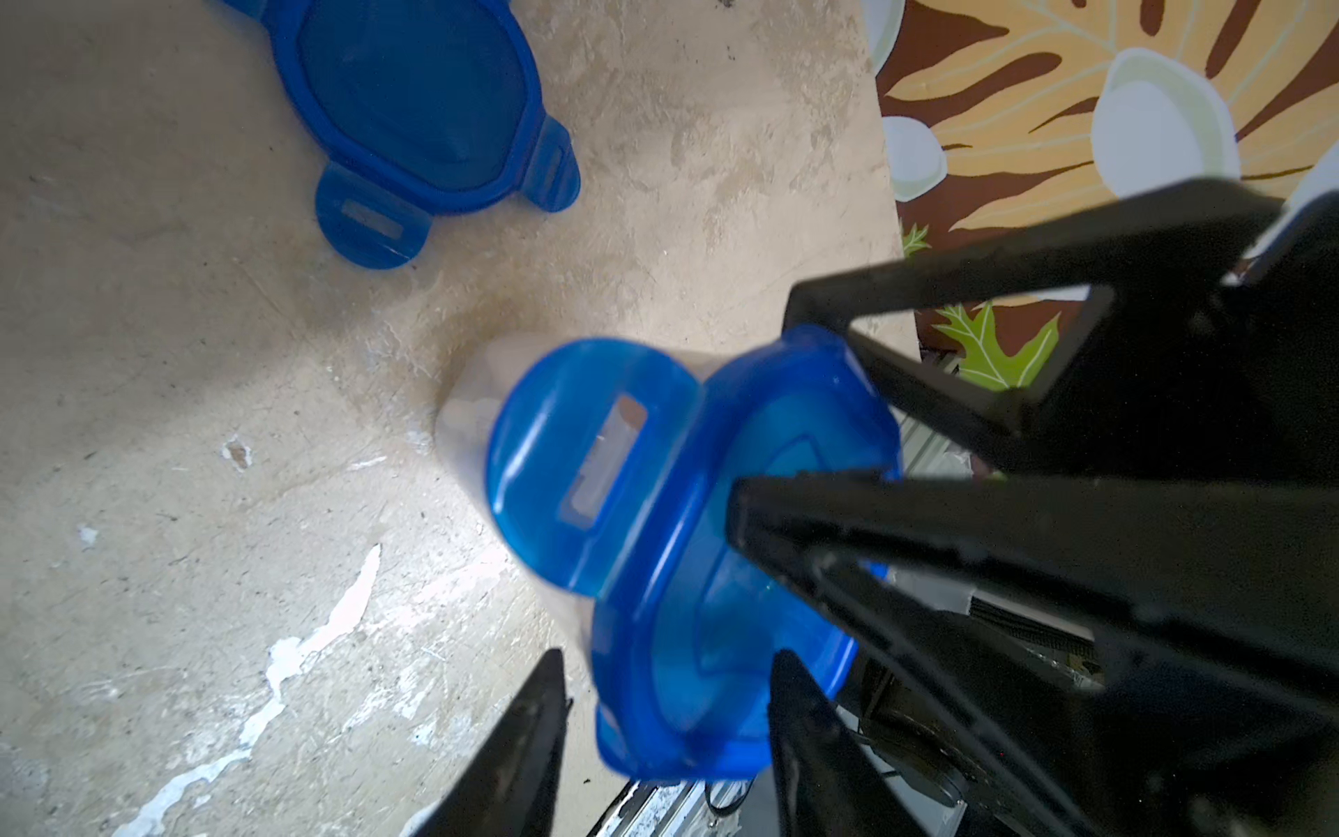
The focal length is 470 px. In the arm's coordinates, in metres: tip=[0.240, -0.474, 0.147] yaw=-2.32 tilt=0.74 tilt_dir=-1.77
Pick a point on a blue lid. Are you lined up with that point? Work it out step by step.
Blue lid: pixel (411, 82)
Spot straight below the gripper: (472, 513)
Gap right in the picture: about -0.016 m
Gap up in the picture: about 0.151 m
Picture right, in the arm's axes = (cos(yaw), sin(yaw)) = (cos(-2.32), sin(-2.32)) = (-0.681, -0.732)
Picture up, in the arm's axes = (-sin(yaw), cos(yaw)) = (0.732, -0.681)
Move = gap right * picture right + gap up * picture up = -0.016 * (-0.681, -0.732) + 0.151 * (0.732, -0.681) = (0.121, -0.091) m
New position = tip + move = (0.240, -0.474) + (0.121, -0.091) = (0.361, -0.565) m
Distance to move = sqrt(0.121^2 + (-0.091)^2) = 0.151 m
Lined up (within 0.02 m)? 0.151 >= 0.02, so no
